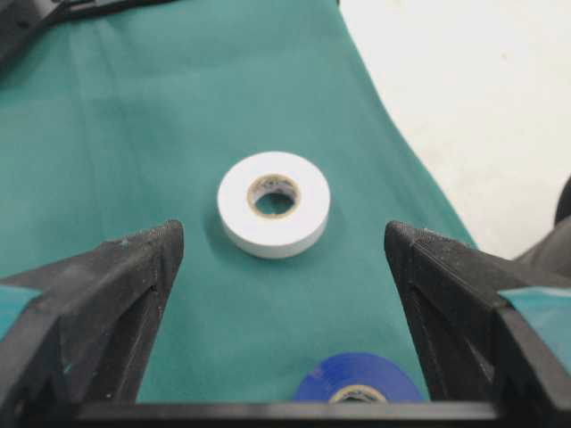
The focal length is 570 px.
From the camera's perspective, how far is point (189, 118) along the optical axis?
45.8 centimetres

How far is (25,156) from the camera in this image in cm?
43.8

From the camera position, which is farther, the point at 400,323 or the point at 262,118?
the point at 262,118

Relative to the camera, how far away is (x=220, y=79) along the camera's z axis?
1.577 ft

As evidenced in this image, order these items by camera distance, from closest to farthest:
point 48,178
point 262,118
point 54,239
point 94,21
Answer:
point 54,239 → point 48,178 → point 262,118 → point 94,21

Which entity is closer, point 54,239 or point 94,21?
point 54,239

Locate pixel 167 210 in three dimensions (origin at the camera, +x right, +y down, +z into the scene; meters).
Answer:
(-0.079, 0.001, 0.410)

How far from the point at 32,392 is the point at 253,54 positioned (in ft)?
1.447

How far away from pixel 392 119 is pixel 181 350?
24.9cm

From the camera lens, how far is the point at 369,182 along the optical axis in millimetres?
422

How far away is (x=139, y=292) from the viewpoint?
129 mm

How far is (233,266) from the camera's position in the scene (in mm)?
386

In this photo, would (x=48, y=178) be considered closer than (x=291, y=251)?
No

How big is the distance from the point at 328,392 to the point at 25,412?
0.844 feet

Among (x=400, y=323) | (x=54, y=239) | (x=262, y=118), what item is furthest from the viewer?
(x=262, y=118)

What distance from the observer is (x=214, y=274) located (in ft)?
1.255

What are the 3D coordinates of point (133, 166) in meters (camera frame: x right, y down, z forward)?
(-0.109, -0.033, 0.432)

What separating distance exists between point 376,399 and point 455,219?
14.5cm

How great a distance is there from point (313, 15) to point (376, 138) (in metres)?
0.152

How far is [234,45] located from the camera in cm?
50.3

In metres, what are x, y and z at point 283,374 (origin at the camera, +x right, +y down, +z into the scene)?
(0.004, 0.101, 0.346)

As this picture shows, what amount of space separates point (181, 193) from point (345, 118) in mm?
145

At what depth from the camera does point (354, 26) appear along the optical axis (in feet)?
1.723
